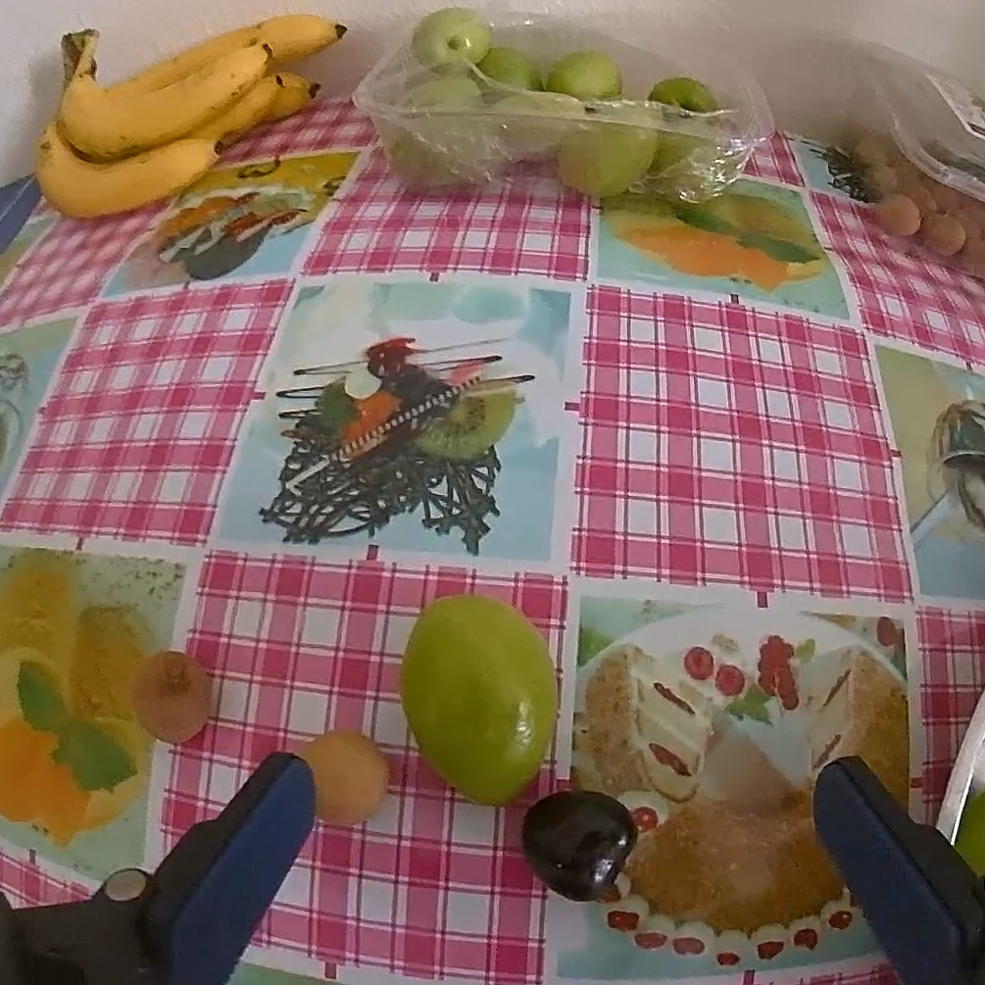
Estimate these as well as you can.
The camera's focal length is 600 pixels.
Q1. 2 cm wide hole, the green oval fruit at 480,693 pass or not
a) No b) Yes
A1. a)

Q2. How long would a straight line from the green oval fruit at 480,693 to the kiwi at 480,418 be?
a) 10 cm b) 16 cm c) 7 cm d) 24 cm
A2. a)

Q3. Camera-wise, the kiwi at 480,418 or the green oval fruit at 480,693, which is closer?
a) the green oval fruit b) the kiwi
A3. a)

